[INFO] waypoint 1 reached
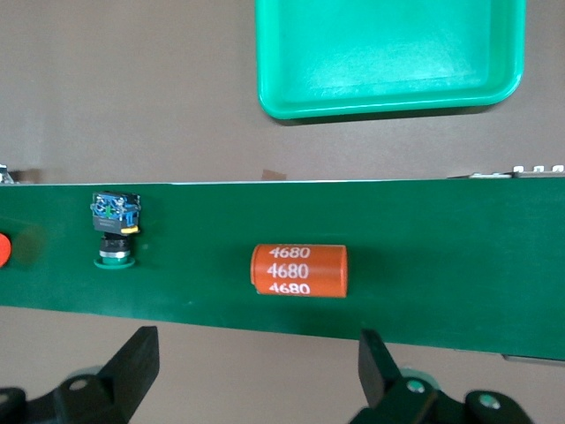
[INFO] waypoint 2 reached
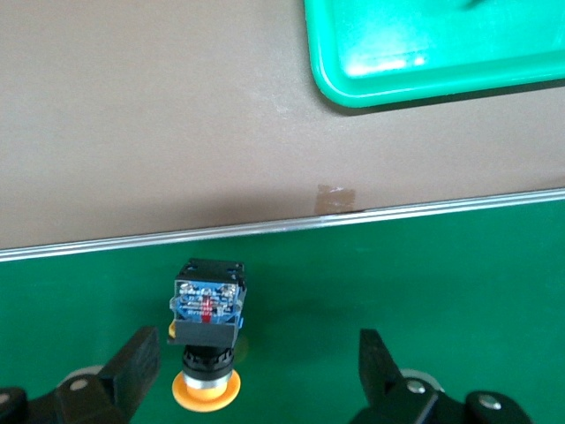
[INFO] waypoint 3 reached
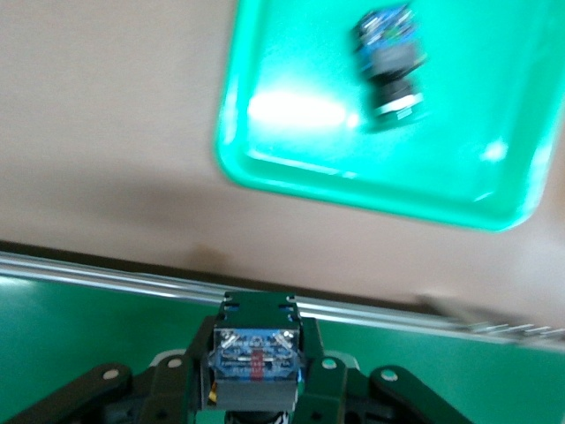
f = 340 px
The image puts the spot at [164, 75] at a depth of 9 inches.
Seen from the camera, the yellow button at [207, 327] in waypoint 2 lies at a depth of 6 inches.
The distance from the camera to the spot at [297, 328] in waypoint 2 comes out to 8 inches.
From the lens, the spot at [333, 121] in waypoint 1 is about 15 inches away.
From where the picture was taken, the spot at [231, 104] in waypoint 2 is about 10 inches away.
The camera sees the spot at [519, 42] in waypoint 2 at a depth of 9 inches.
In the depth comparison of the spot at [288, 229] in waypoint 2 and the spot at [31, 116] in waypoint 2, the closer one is the spot at [288, 229] in waypoint 2.
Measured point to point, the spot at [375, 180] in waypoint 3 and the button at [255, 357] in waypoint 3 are 7 inches apart.
